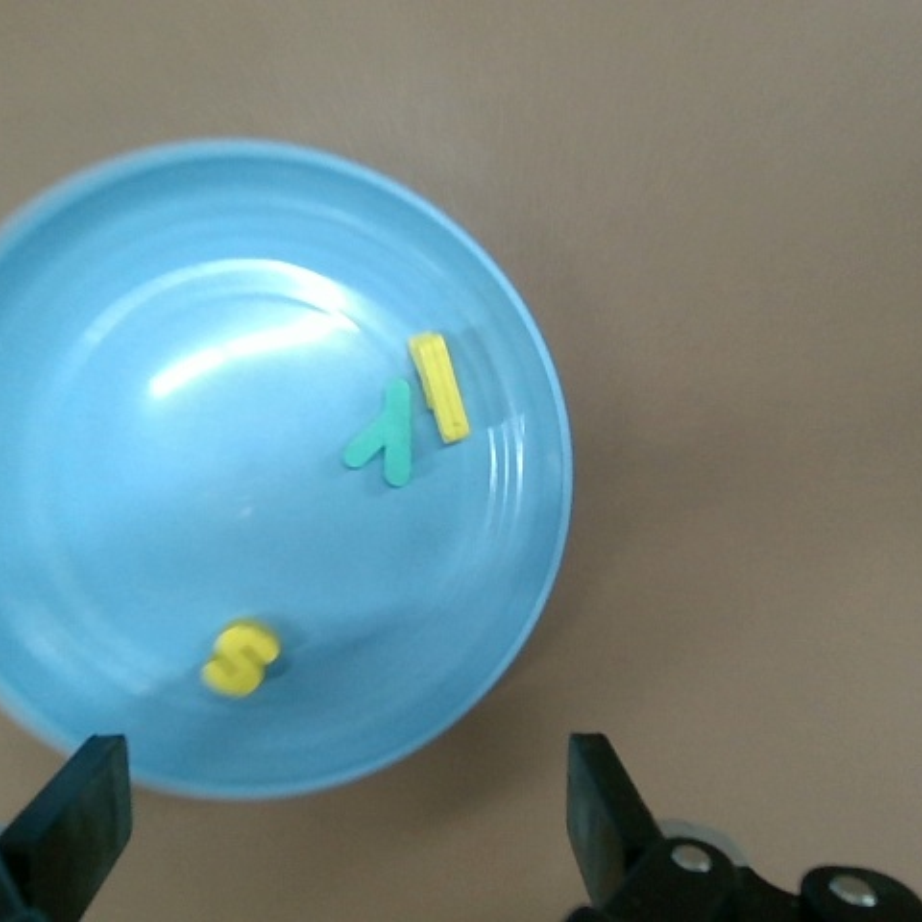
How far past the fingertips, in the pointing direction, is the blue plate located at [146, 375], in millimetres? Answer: Approximately 76 mm.
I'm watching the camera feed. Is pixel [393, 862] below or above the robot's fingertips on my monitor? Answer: In the photo, pixel [393, 862] is below the robot's fingertips.
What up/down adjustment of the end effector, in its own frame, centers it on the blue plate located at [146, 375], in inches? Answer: You'd move 3.4 in up.
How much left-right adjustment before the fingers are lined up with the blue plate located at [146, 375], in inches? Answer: 2.7 in left or so.
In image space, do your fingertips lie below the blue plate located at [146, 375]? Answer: Yes.
